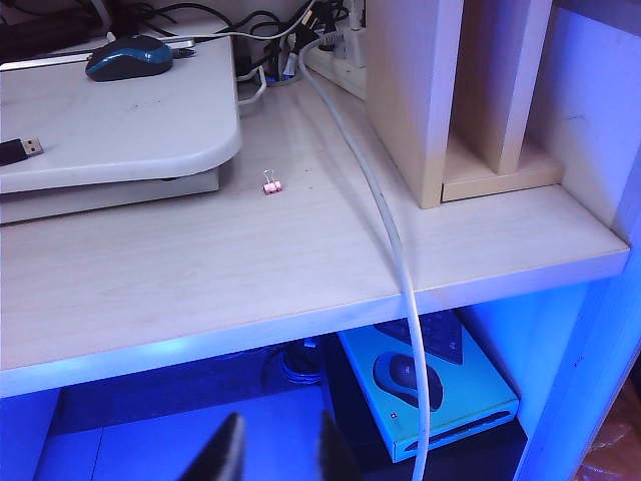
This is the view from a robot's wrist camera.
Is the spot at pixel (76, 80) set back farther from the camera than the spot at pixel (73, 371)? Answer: Yep
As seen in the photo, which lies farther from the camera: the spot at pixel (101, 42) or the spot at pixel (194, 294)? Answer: The spot at pixel (101, 42)
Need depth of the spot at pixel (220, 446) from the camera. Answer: 3.3 inches
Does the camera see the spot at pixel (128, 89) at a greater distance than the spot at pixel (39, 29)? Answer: Nope
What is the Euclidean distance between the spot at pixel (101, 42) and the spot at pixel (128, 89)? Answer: 8.3 inches
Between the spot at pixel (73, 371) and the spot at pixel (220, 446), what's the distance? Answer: 10.1 inches
